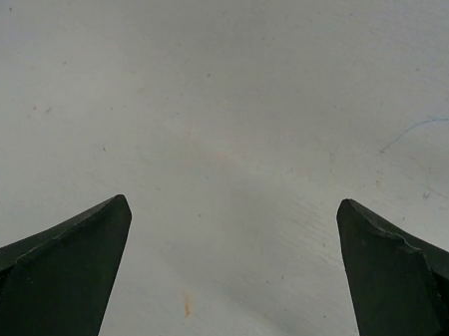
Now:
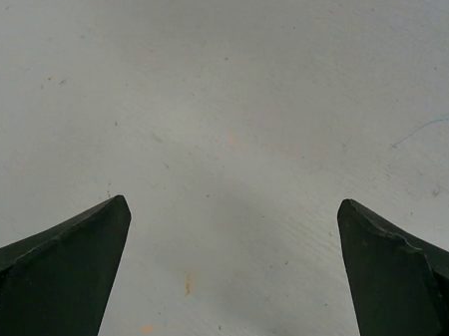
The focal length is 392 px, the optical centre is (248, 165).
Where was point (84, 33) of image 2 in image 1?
[66, 59]
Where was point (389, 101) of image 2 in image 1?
[374, 106]
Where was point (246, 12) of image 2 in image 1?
[226, 26]
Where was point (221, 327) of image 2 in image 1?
out of view
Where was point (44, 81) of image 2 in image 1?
[30, 110]
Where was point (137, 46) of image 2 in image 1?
[119, 68]
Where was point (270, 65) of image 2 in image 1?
[253, 78]
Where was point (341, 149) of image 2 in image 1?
[329, 158]
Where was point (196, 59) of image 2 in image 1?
[178, 77]
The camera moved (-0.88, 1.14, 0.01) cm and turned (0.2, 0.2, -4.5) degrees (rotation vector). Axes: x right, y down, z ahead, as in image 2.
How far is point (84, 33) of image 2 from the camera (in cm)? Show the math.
In image 1: (66, 59)
Lens distortion: small
Corrected for the turn = (66, 59) rotated by (-0.2, -0.2, 4.5) degrees = (73, 46)
Shift in y = 46 − 33 = 13 px
Pixels from centre = 46 − 165 = -119 px
Depth = (focal length × move down − pixels from centre × move ahead) / shift = (392 × 1.14 − (-119) × 0.01) / 13 = (446.88 − (-1.19)) / 13 = 448.07 / 13 = 34.5 cm
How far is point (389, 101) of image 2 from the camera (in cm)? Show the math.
In image 1: (374, 106)
Lens distortion: small
Corrected for the turn = (374, 106) rotated by (-0.2, -0.2, 4.5) degrees = (377, 117)
Shift in y = 117 − 101 = 16 px
Pixels from centre = 117 − 165 = -48 px
Depth = (focal length × move down − pixels from centre × move ahead) / shift = (392 × 1.14 − (-48) × 0.01) / 16 = (446.88 − (-0.48)) / 16 = 447.36 / 16 = 28.0 cm
